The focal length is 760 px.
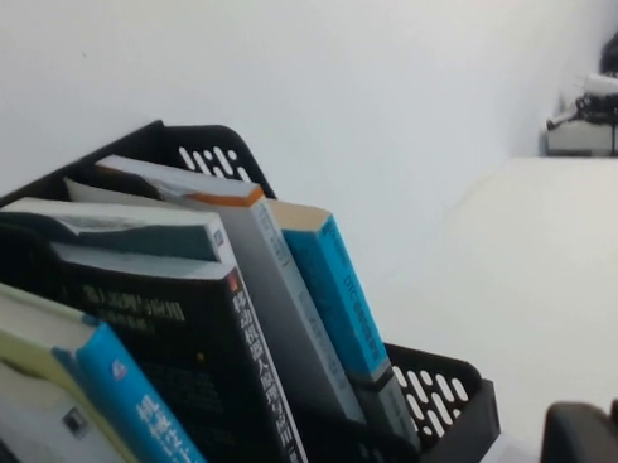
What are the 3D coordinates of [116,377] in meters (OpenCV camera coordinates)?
(-0.073, 0.056, 0.288)

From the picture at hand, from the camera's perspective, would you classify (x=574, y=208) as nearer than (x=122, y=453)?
No

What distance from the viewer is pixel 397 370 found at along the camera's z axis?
1.833ft

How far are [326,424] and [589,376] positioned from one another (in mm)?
259

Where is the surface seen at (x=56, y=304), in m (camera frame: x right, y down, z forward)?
(-0.104, 0.030, 0.313)

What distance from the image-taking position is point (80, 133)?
551 mm

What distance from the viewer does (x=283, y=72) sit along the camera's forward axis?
707mm

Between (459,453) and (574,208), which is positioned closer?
(459,453)

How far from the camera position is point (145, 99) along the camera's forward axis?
592 millimetres

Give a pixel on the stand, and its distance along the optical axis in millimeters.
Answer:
[443,389], 533 millimeters

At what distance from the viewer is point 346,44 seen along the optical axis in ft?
2.537

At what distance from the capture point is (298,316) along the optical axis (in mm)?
450

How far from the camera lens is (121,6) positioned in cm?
57.0

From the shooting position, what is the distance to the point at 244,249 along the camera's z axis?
436 mm

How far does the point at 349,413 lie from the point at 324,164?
33.3 centimetres

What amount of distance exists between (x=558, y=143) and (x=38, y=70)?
0.833 m

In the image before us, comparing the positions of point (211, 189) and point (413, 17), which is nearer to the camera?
point (211, 189)

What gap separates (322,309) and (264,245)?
6.0 centimetres
